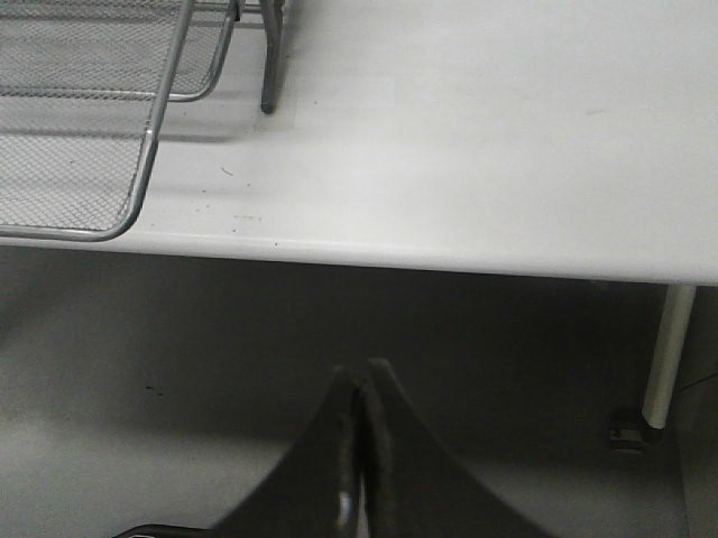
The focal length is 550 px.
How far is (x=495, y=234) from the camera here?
1.217ft

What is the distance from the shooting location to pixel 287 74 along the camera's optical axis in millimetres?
441

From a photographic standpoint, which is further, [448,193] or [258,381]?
[258,381]

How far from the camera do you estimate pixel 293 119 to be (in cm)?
42.2

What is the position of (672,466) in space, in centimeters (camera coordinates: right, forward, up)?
(53.6, 94.2, -35.6)

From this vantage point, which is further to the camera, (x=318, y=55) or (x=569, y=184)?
(x=318, y=55)

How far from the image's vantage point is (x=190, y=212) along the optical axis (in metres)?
0.394

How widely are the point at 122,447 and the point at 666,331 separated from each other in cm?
96.2

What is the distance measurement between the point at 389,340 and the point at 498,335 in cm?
21.1

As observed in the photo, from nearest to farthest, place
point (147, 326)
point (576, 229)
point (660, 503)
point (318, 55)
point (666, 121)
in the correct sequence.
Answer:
1. point (576, 229)
2. point (666, 121)
3. point (318, 55)
4. point (660, 503)
5. point (147, 326)

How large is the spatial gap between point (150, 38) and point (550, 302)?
88.3cm

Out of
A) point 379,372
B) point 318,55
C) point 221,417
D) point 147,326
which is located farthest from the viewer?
point 147,326

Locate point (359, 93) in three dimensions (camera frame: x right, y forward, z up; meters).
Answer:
(0.003, 0.429, 0.126)

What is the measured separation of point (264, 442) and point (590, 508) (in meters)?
0.578

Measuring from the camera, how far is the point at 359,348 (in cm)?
108.8

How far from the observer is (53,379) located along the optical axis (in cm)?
111.8

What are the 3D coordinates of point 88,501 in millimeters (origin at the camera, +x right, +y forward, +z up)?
(-487, 1014, -447)

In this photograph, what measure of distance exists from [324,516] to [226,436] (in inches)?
41.55

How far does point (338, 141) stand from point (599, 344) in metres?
0.830

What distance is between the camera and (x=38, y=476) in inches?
40.94

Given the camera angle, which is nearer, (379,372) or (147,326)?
(379,372)

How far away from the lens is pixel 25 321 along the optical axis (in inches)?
46.25

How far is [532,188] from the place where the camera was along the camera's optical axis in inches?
15.11
